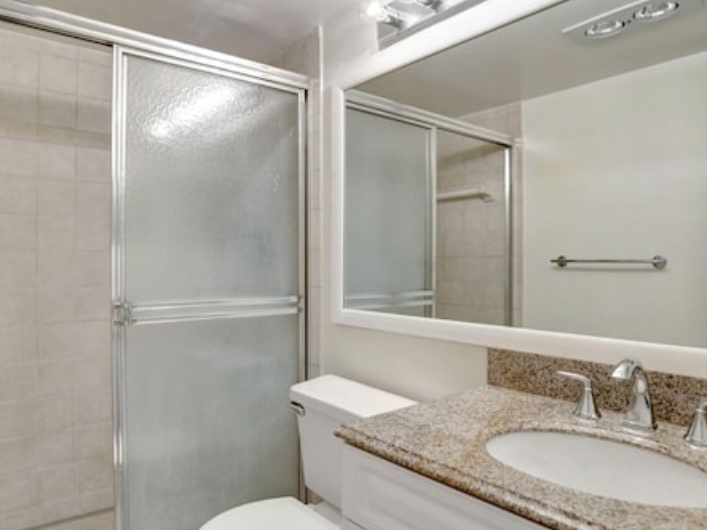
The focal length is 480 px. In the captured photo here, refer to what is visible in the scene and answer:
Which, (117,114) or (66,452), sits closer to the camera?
(117,114)

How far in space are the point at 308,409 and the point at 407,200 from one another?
0.84 meters

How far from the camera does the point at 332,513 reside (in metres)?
1.69

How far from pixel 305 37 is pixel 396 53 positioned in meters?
0.64

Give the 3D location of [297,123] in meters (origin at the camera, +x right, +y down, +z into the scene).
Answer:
(-0.25, -0.62, 2.09)

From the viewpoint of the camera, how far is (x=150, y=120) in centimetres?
165

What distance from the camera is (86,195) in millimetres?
2291

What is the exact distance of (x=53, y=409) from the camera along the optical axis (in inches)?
86.8

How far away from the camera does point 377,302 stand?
1905 millimetres

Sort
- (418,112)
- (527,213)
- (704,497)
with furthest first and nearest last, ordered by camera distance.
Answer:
(418,112) > (527,213) > (704,497)

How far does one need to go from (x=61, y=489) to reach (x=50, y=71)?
1.97 meters

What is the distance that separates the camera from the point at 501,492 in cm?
81

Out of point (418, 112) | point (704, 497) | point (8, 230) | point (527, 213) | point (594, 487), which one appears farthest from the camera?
point (8, 230)

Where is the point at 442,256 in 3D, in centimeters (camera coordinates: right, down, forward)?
(30, -3, 167)

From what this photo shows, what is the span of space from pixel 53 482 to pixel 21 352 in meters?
0.63

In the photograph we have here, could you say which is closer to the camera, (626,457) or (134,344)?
(626,457)

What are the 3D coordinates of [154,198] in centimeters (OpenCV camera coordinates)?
(-71, -24, 167)

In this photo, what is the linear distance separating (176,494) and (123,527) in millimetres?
195

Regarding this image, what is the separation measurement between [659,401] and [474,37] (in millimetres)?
1108

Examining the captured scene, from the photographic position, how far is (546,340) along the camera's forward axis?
4.37 ft

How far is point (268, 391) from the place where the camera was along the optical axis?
203 centimetres

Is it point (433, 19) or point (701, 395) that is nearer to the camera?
point (701, 395)

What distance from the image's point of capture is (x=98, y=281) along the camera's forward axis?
2.32 meters
